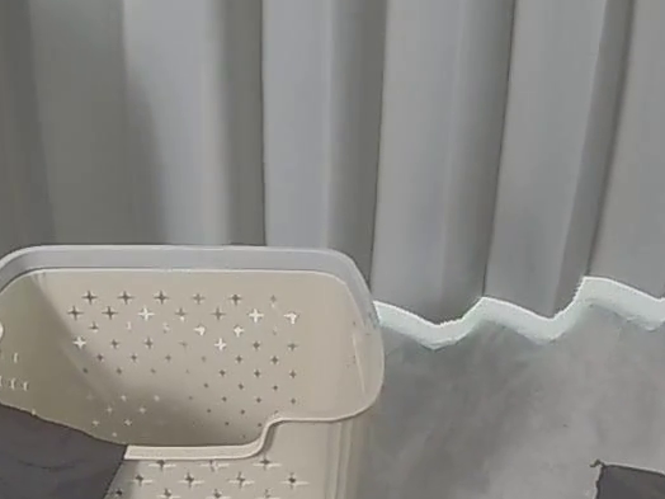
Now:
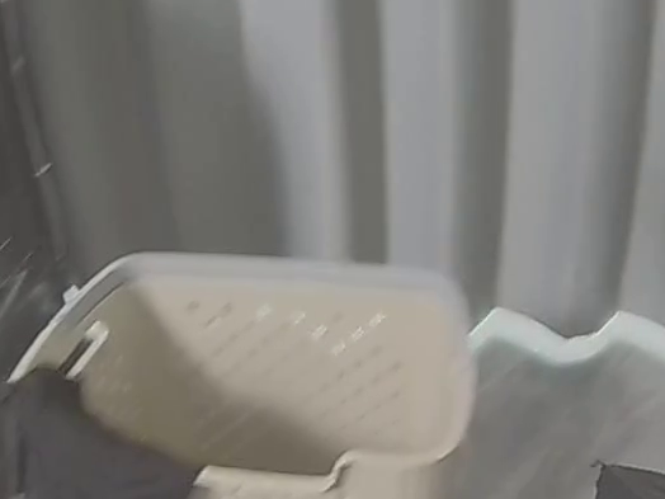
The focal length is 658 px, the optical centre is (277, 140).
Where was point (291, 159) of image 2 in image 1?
[170, 157]
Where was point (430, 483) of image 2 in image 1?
[352, 443]
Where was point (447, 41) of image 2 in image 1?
[325, 39]
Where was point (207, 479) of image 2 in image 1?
[132, 456]
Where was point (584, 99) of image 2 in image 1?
[452, 95]
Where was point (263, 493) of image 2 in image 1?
[187, 467]
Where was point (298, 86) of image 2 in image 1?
[179, 84]
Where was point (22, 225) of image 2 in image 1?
out of view
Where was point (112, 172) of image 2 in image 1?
out of view
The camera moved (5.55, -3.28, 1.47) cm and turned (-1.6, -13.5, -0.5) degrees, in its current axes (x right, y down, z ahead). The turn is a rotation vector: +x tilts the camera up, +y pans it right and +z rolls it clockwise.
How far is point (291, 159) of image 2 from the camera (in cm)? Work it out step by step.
In image 1: (170, 157)
Lens distortion: small
Without the rotation = (170, 157) rotated by (1.6, 13.5, 0.5) degrees = (326, 138)
Parallax in x = 326 - 291 = 35 px
Pixels from centre = 326 - 277 = 49 px
Depth = (focal length × move right - pixels from centre × move ahead) / parallax = (658 × 5.55 - 49 × 1.47) / 35 = (3651.9 - 72.03) / 35 = 3579.87 / 35 = 102.3 cm
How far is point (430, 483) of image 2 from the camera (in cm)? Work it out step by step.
In image 1: (352, 443)
Lens distortion: too large to triangulate
Depth ≈ 43.2 cm
